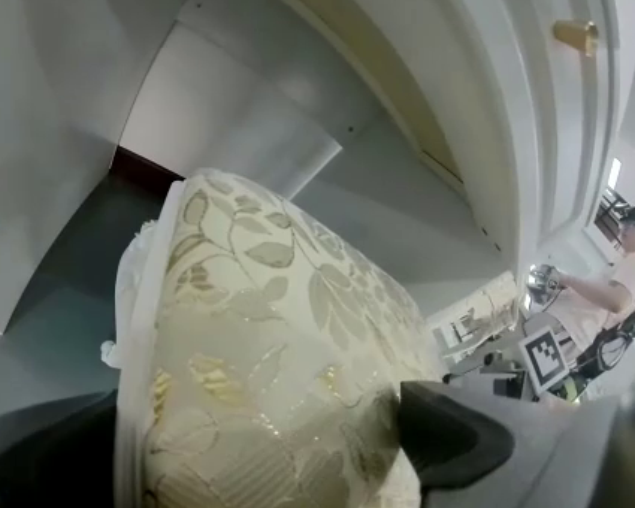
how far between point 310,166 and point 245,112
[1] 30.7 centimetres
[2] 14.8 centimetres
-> 1
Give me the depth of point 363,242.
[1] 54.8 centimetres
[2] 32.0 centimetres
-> 1
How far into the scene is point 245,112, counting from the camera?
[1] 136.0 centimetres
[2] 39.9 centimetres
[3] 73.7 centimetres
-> 3
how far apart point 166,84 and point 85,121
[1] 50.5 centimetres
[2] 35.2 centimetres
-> 1
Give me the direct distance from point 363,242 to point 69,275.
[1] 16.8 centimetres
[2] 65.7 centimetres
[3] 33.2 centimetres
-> 2
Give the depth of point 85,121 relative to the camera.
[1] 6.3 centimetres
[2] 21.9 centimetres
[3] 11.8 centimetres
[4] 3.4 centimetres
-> 2
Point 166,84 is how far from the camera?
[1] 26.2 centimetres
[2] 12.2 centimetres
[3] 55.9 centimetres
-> 3
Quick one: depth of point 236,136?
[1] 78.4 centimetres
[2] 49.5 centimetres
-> 1
